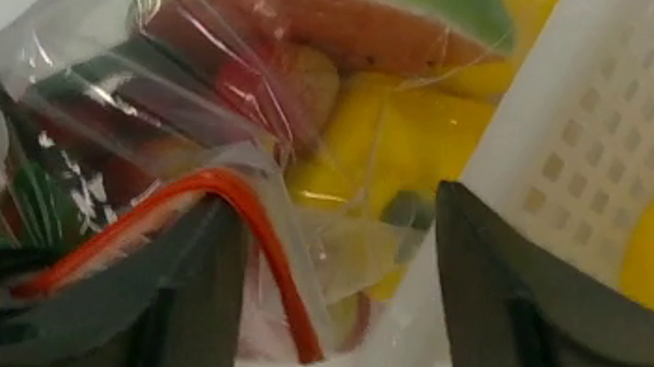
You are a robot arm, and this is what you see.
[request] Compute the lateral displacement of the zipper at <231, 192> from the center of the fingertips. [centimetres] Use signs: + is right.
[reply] -2.0
